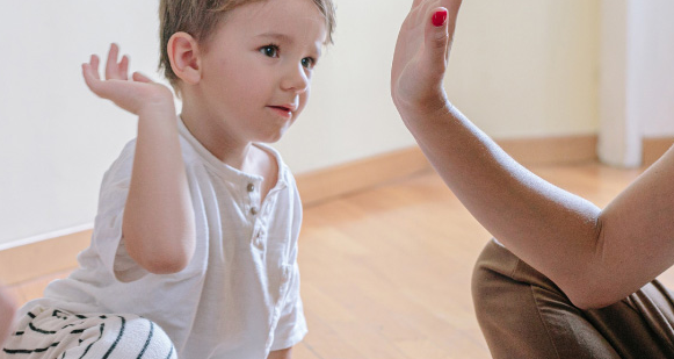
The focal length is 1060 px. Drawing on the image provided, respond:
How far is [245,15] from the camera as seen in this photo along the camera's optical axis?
1.33 metres

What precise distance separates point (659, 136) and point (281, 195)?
3280 millimetres

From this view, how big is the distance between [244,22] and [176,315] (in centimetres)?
37

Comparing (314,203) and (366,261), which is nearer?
(366,261)

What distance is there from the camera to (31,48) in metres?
2.39

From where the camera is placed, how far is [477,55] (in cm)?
430

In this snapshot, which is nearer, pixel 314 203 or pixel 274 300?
pixel 274 300

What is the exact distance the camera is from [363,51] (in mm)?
3660

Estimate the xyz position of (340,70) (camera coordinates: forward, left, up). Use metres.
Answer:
(3.55, -0.01, 0.36)

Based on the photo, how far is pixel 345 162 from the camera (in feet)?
12.0

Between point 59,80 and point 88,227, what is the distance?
38 cm

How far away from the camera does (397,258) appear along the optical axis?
9.15ft

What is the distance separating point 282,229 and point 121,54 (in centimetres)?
130

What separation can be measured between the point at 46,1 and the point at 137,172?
1.39m

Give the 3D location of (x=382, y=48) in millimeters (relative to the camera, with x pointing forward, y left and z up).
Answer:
(3781, -158, 462)

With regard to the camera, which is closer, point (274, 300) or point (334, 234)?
point (274, 300)

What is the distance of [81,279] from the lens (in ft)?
4.29

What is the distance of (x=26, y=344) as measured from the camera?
122 cm

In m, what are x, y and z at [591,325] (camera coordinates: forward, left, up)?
(1.19, -0.27, -0.16)

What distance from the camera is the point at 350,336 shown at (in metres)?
2.11

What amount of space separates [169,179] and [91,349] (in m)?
0.20

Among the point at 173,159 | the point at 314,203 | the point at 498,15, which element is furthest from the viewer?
the point at 498,15

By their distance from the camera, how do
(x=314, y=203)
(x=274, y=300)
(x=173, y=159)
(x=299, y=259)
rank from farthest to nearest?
1. (x=314, y=203)
2. (x=299, y=259)
3. (x=274, y=300)
4. (x=173, y=159)
